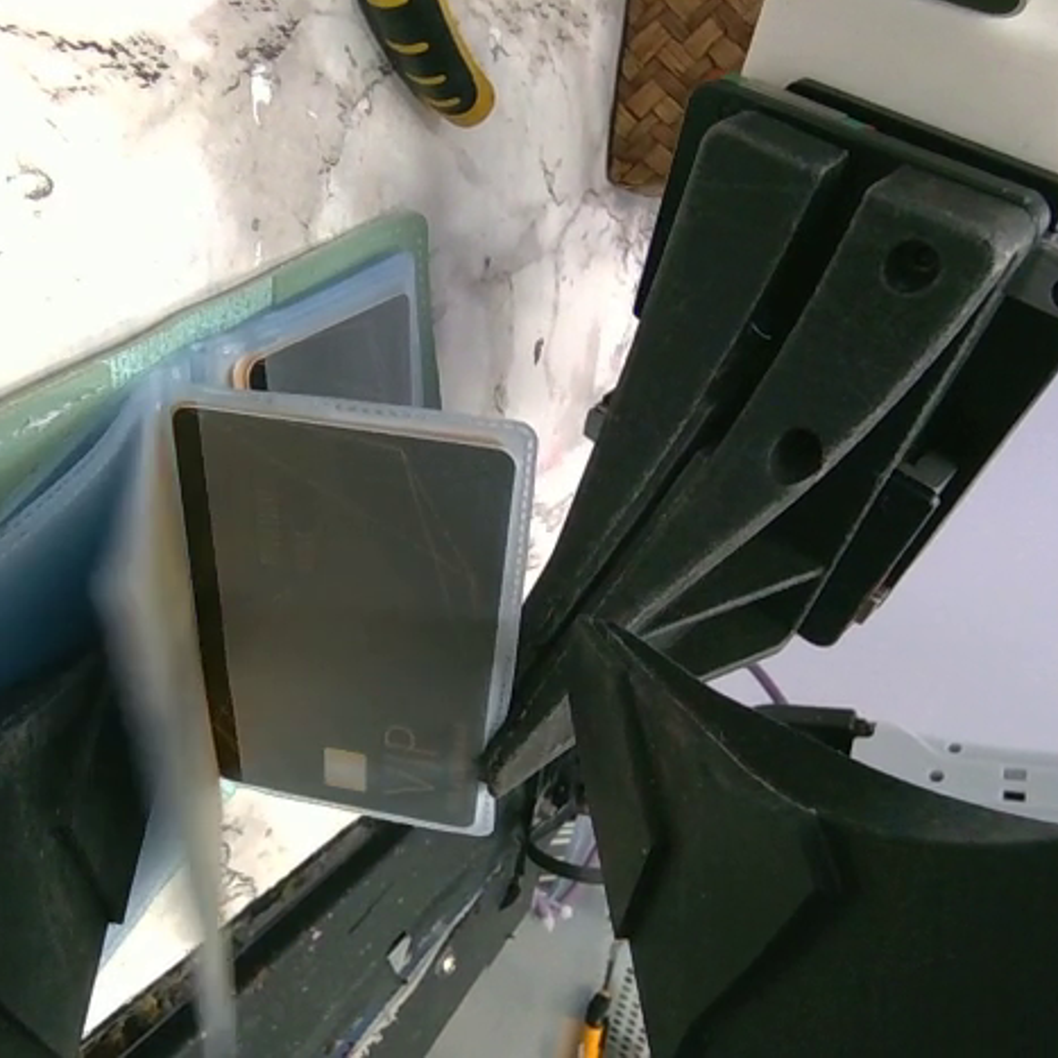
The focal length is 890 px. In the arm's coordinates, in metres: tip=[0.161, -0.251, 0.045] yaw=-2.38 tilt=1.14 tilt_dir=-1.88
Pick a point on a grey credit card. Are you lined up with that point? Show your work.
Grey credit card: at (345, 547)
Spot straight below the gripper: (353, 634)
Error right in the picture ≈ 0.000 m
Error up in the picture ≈ 0.016 m
Picture right, in the arm's axes = (cos(yaw), sin(yaw)) = (cos(-2.38), sin(-2.38)) = (-0.724, -0.690)
Picture up, in the arm's axes = (-sin(yaw), cos(yaw)) = (0.690, -0.724)
Move = error right × picture right + error up × picture up = 0.000 × (-0.724, -0.690) + 0.016 × (0.690, -0.724) = (0.011, -0.012) m
New position = tip + move = (0.161, -0.251) + (0.011, -0.012) = (0.172, -0.263) m
Distance to move = √(0.011² + (-0.012)²) = 0.016 m
Lined up (within 0.02 m)? 0.016 < 0.02, so yes
